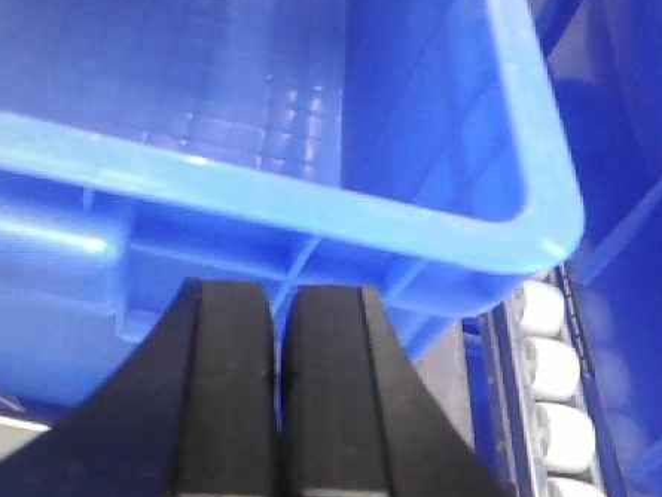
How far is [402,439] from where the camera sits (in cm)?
8.8

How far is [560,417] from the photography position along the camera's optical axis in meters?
0.383

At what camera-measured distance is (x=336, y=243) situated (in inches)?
7.51

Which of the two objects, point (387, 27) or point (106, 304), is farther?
point (387, 27)

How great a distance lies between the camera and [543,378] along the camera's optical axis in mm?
392

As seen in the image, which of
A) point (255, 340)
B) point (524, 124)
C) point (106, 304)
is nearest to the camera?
point (255, 340)

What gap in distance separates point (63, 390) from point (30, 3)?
0.254 m

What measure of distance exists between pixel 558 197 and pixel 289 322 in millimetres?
114

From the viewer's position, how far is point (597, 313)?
40.2 cm

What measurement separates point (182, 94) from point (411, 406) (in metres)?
0.347

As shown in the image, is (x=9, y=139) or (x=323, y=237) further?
(x=323, y=237)

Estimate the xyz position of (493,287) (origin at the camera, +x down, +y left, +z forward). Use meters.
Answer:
(0.010, -0.043, 0.204)

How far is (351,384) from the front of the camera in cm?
9.9

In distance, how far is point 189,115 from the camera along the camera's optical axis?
0.403 meters

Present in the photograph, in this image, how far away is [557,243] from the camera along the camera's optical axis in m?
0.193

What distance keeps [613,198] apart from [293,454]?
350mm

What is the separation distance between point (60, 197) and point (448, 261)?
0.094 metres

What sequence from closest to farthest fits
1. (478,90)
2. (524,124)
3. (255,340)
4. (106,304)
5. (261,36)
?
(255,340) < (106,304) < (524,124) < (478,90) < (261,36)

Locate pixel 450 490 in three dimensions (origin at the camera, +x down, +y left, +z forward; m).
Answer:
(0.025, -0.012, 0.081)

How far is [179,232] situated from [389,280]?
5.7cm

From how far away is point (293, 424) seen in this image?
0.296 feet

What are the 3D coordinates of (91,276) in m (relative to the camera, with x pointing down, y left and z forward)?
(0.007, 0.059, 0.177)

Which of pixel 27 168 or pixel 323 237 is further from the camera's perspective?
pixel 323 237
